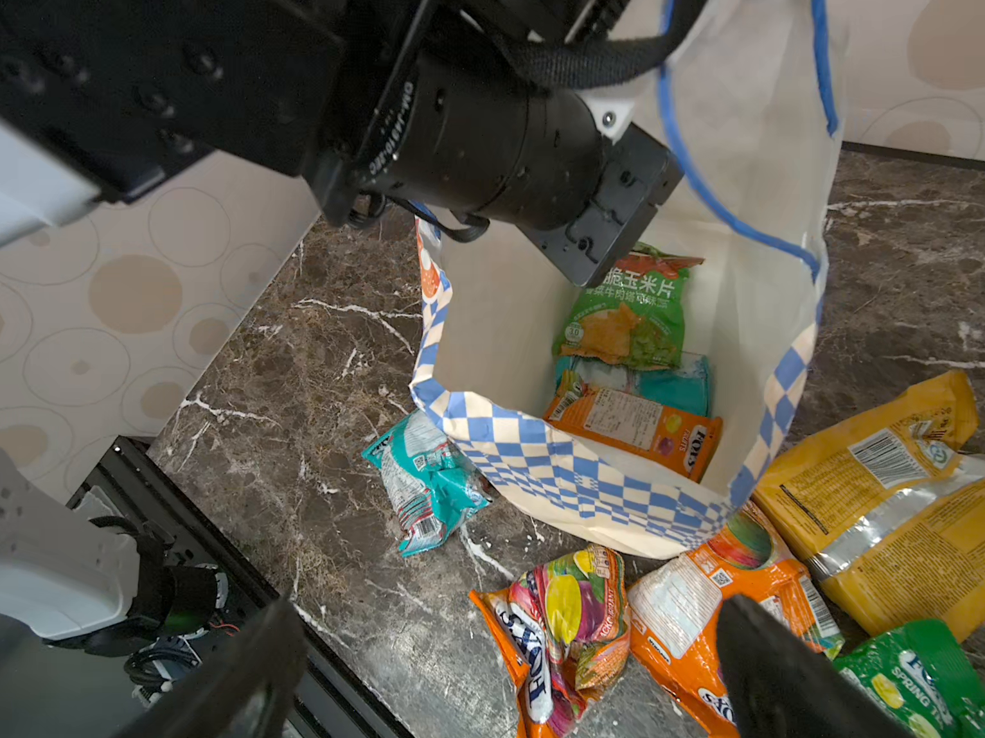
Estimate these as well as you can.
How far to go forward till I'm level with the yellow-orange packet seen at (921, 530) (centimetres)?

about 17.3 cm

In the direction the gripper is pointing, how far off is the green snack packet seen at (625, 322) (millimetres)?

about 359 mm

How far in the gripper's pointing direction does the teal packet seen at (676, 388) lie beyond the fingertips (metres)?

about 0.305 m

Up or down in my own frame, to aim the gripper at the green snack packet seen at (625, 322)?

down

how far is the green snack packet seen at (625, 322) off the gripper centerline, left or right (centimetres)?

right: 11.6 cm

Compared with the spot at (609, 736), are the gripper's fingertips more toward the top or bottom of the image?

top

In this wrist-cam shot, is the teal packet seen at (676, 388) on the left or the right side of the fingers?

right

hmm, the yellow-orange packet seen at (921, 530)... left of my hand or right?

right

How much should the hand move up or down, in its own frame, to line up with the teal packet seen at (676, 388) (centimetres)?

down: 10.6 cm

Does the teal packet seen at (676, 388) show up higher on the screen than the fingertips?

yes

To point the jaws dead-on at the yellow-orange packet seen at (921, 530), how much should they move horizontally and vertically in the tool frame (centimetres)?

right: 29.6 cm, down: 14.5 cm

